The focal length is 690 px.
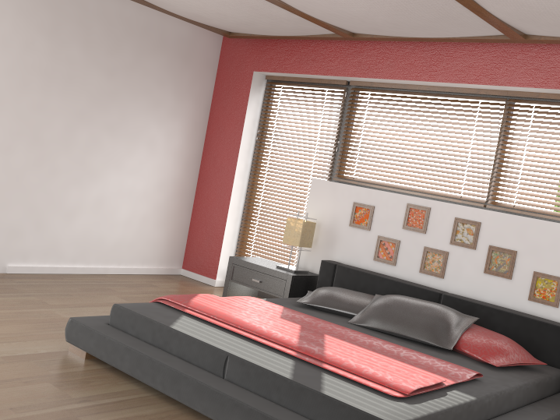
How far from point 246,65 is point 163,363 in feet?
13.0

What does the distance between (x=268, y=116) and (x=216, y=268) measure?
61.0 inches

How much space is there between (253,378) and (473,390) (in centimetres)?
112

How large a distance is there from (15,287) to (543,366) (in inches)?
146

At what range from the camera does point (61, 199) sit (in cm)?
581

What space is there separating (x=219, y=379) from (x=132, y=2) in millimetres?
3925

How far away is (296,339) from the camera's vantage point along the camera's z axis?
357cm

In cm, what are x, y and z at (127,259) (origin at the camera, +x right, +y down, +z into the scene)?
(-143, 47, 646)

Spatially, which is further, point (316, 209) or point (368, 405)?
point (316, 209)

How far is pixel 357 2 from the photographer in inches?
171

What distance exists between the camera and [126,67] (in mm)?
6080

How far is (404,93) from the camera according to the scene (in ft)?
18.8

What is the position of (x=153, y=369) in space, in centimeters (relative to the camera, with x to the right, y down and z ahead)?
(-61, 78, 336)

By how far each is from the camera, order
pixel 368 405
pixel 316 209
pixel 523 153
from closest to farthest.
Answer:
1. pixel 368 405
2. pixel 523 153
3. pixel 316 209

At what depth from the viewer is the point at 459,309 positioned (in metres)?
4.79

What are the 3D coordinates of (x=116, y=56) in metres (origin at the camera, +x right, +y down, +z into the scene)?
(-1.42, -1.33, 5.98)

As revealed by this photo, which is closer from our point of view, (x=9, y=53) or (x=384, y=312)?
(x=384, y=312)

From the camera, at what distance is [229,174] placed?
6.68 m

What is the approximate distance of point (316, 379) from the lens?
3103 millimetres

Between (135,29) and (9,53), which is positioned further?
(135,29)

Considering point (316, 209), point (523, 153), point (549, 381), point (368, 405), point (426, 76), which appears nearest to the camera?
point (368, 405)

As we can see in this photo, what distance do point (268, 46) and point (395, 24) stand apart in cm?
203

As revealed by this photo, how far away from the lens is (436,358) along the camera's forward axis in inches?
149
